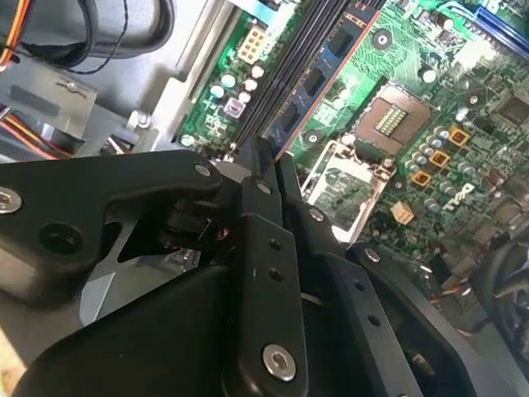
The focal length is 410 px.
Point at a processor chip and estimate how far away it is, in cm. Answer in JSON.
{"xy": [394, 114], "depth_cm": 26.7}
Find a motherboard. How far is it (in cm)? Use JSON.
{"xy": [413, 66], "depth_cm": 25.2}
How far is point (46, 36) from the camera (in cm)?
25.5
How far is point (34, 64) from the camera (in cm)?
21.0
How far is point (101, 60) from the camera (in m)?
0.26
